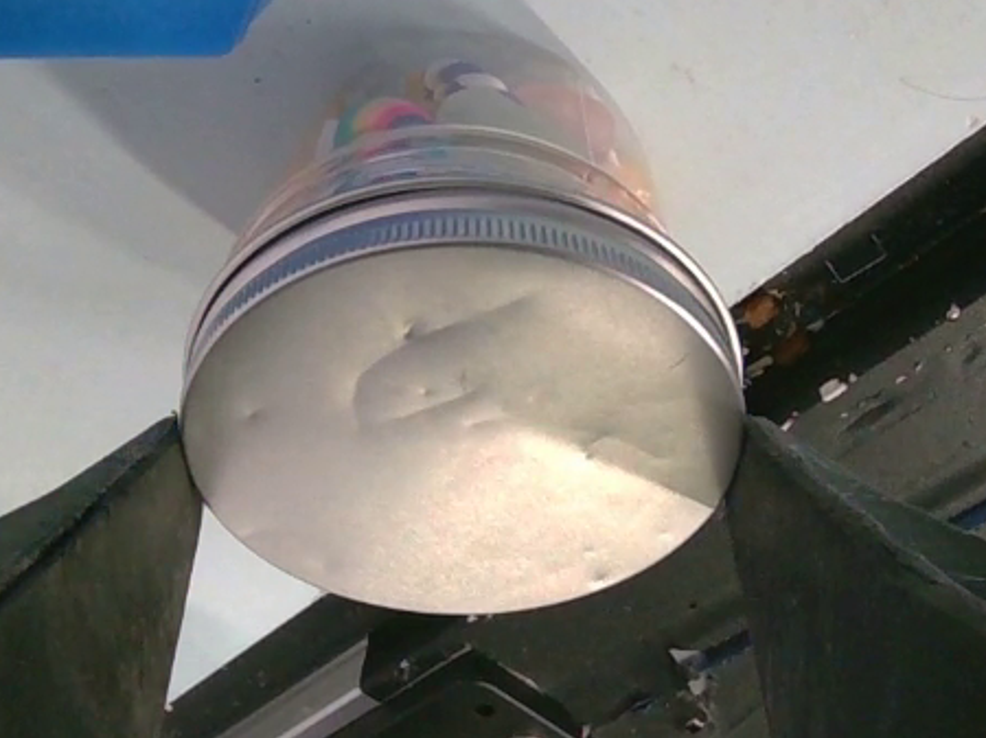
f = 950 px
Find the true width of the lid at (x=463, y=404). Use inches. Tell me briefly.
The real-world width of the lid at (x=463, y=404) is close to 3.0 in.
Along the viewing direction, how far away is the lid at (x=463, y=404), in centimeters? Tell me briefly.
From where the picture was taken, the lid at (x=463, y=404) is about 12.9 cm away.
